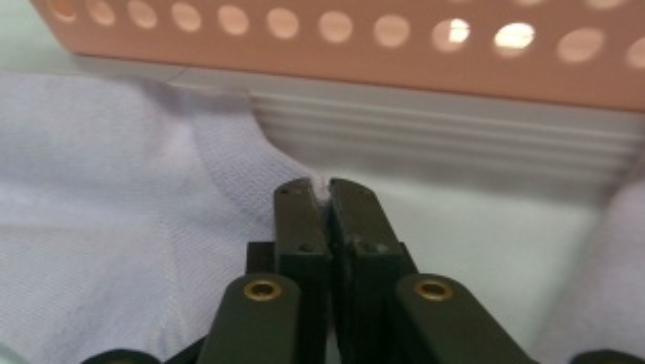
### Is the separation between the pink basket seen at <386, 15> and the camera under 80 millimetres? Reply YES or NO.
NO

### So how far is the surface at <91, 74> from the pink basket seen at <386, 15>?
104 millimetres

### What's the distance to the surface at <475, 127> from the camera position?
131 millimetres

